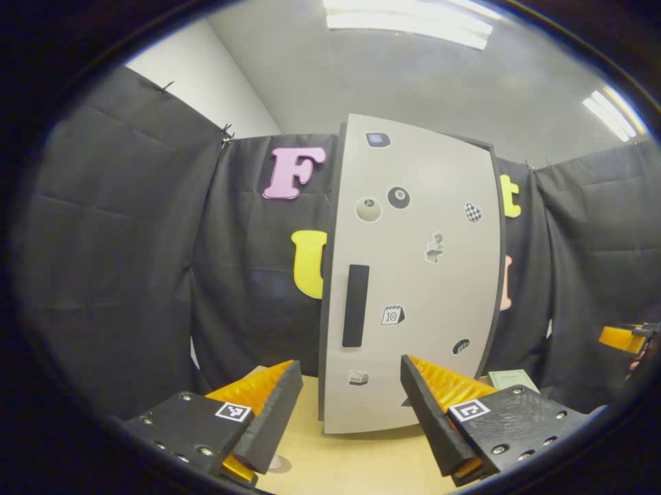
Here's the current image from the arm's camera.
Q: What is the depth value of the black vertical handle at (355, 304)?
Options: 199 millimetres | 1696 millimetres | 407 millimetres | 831 millimetres
A: 407 millimetres
Q: Am I right that the cabinet door at (417, 275) is closer to the camera than the spot at pixel (265, 165), or not?
Options: No | Yes
A: Yes
Q: Verify: the spot at pixel (368, 345) has smaller depth from the camera than the spot at pixel (486, 137).
Options: Yes | No
A: Yes
Q: What depth does the camera see the spot at pixel (266, 227) at?
Options: 1003 millimetres | 535 millimetres
A: 1003 millimetres
Q: Please tell me the depth of the spot at pixel (507, 206) as seen from the camera.
Options: 3694 millimetres | 823 millimetres | 1744 millimetres
A: 823 millimetres
Q: Which is the more faraway one, the spot at pixel (452, 202) or the spot at pixel (265, 403)?
Options: the spot at pixel (452, 202) | the spot at pixel (265, 403)
A: the spot at pixel (452, 202)
Q: Q: distance between the black vertical handle at (355, 304) and the cabinet door at (417, 275)?
Options: 479 millimetres | 261 millimetres | 142 millimetres | 881 millimetres
A: 142 millimetres
